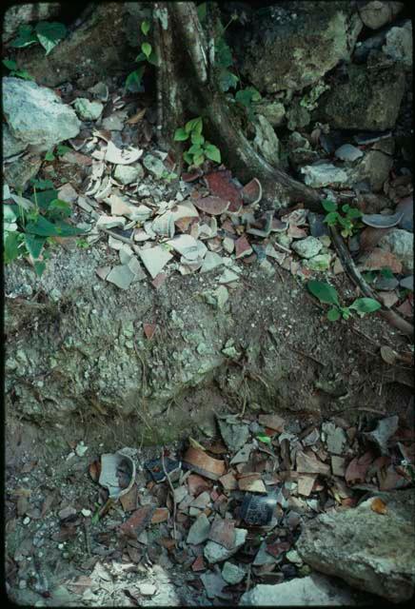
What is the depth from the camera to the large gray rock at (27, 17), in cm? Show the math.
Opposite edges: (2, 35), (59, 4)
True size parallel to the image plane ≈ 37.1 cm
Apparent size = √((59 - 2)² + (35 - 4)²) = 65 px
Focal length ≈ 670 px
Distance = focal length × true size / apparent size = 670 × 37.1 / 65 = 382.4 cm
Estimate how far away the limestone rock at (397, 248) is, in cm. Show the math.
Opposite edges: (405, 229), (405, 270)
True size parallel to the image plane ≈ 23.4 cm
Apparent size = 270 - 229 = 41 px
Distance = focal length × true size / apparent size = 670 × 23.4 / 41 = 382.4 cm
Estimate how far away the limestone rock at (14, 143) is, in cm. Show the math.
Opposite edges: (4, 123), (4, 158)
True size parallel to the image plane ≈ 19.1 cm
Apparent size = 158 - 123 = 35 px
Distance = focal length × true size / apparent size = 670 × 19.1 / 35 = 365.6 cm
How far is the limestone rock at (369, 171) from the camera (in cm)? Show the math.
Opposite edges: (371, 149), (371, 192)
True size parallel to the image plane ≈ 25.9 cm
Apparent size = 192 - 149 = 43 px
Distance = focal length × true size / apparent size = 670 × 25.9 / 43 = 403.6 cm
